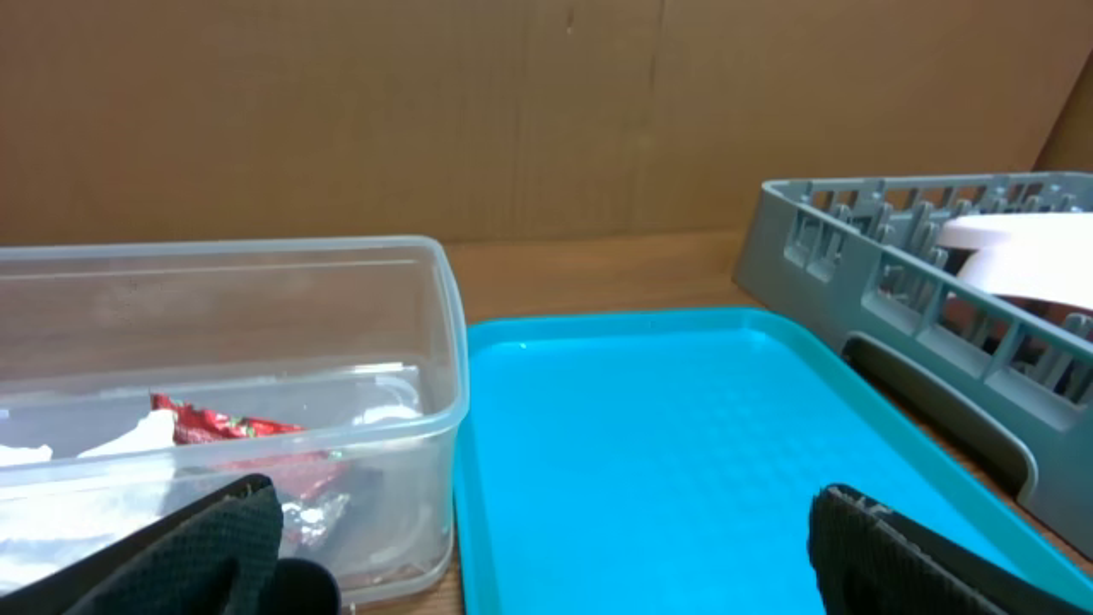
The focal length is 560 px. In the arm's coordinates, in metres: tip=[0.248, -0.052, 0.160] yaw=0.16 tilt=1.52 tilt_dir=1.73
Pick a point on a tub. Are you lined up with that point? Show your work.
Tub: pixel (222, 393)
Spot straight below the gripper: below the image
Error right in the image ≈ -0.206 m
Error up in the image ≈ 0.226 m
Image right, in the arm's axes = (cos(yaw), sin(yaw)) = (cos(0.16), sin(0.16)) = (0.987, 0.159)
Image up, in the arm's axes = (-sin(yaw), cos(yaw)) = (-0.159, 0.987)
Move = error right × image right + error up × image up = -0.206 × (0.987, 0.159) + 0.226 × (-0.159, 0.987) = (-0.239, 0.190) m
Target = tip + move = (0.248, -0.052) + (-0.239, 0.190) = (0.009, 0.138) m
Distance to move = √((-0.239)² + 0.190²) = 0.305 m
Lined up (within 0.02 m)? 0.305 ≥ 0.02, so no
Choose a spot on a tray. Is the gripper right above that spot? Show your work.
Tray: pixel (683, 446)
Spot straight below the gripper: below the image
Error right in the image ≈ 0.099 m
Error up in the image ≈ 0.201 m
Image right, in the arm's axes = (cos(yaw), sin(yaw)) = (cos(0.16), sin(0.16)) = (0.987, 0.159)
Image up, in the arm's axes = (-sin(yaw), cos(yaw)) = (-0.159, 0.987)
Move = error right × image right + error up × image up = 0.099 × (0.987, 0.159) + 0.201 × (-0.159, 0.987) = (0.066, 0.214) m
Target = tip + move = (0.248, -0.052) + (0.066, 0.214) = (0.314, 0.162) m
Distance to move = √(0.066² + 0.214²) = 0.224 m
Lined up (within 0.02 m)? 0.224 ≥ 0.02, so no
